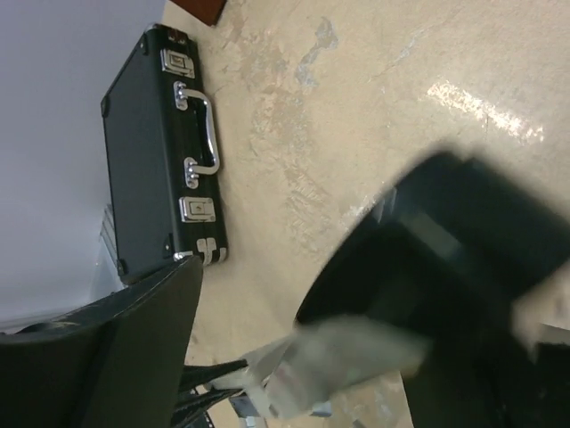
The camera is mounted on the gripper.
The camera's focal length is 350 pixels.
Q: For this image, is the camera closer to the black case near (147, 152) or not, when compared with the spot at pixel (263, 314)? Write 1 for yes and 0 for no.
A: 0
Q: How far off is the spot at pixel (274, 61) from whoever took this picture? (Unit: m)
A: Approximately 0.345 meters.
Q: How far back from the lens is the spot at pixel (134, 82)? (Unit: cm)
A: Approximately 44.7 centimeters.
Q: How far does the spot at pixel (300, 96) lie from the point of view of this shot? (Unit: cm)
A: Approximately 32.0 centimeters.
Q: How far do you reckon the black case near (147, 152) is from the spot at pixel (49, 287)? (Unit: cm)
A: Approximately 53.5 centimeters.
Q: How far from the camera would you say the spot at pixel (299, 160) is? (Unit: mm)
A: Approximately 323 millimeters.
